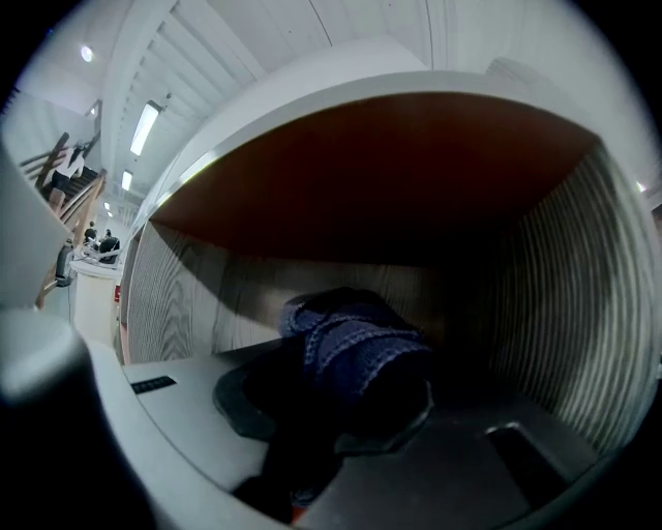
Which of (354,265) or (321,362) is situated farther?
(354,265)

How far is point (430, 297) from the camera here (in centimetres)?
12.1

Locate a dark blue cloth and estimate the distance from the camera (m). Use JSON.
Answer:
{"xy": [356, 348], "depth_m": 0.072}

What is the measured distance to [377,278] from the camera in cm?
14.3

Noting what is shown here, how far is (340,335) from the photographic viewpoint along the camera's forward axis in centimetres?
8.0

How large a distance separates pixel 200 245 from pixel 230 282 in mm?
63

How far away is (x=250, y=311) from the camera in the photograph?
0.626 feet

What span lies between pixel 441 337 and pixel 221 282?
24.7cm

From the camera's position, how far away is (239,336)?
0.188m

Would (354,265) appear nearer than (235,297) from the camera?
Yes

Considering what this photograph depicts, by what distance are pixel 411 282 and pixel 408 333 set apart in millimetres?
64

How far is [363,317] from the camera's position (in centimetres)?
9.3

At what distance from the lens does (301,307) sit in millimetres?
99

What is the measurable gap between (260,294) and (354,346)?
156mm

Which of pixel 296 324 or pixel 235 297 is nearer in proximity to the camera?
pixel 296 324

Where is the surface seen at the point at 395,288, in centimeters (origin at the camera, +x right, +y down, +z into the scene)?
(6.1, 2.5, 13.5)

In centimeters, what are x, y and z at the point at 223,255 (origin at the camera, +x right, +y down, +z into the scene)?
(-13.4, -0.7, 17.9)

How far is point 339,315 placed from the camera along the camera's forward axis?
94 millimetres
